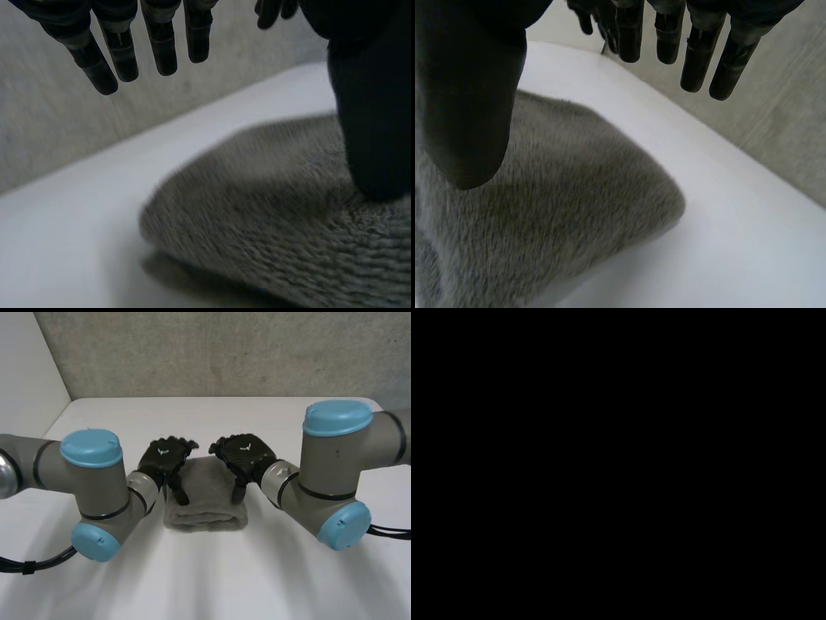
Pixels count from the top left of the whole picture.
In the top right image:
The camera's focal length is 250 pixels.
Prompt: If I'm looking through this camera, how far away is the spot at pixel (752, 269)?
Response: 312 mm

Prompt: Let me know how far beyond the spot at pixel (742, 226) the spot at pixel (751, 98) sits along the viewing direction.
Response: 221 mm

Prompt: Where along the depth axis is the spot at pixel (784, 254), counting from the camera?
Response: 350 mm

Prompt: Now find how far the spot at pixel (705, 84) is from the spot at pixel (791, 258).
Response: 453 mm

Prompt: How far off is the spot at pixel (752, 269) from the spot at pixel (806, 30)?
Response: 485 mm

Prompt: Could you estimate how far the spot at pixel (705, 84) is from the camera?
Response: 664 mm

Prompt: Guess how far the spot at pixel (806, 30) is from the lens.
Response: 505 mm

